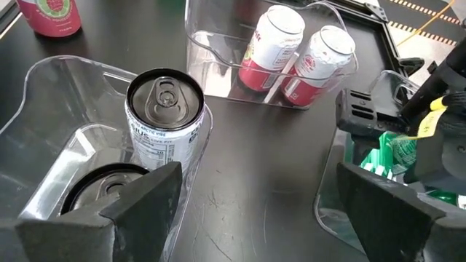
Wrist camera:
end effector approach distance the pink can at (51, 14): 24.9 centimetres
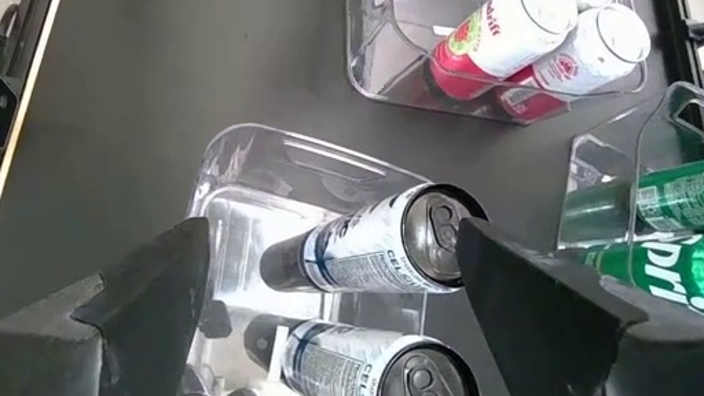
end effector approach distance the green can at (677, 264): 19.7 centimetres
